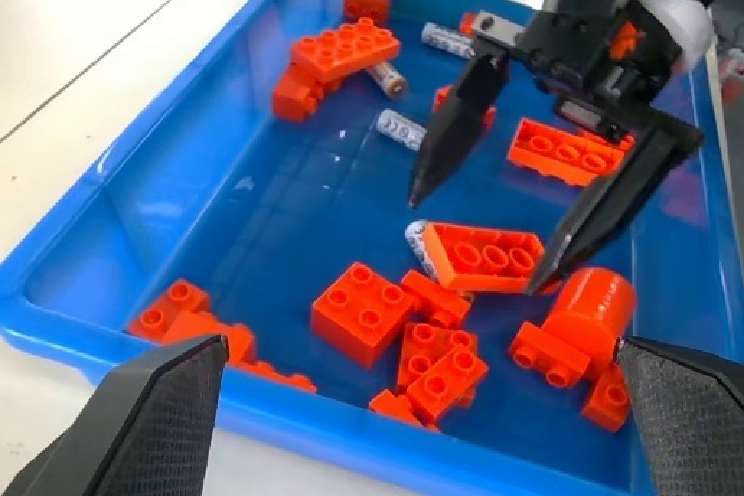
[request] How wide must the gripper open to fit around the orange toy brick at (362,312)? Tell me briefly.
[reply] Just about 33 mm.
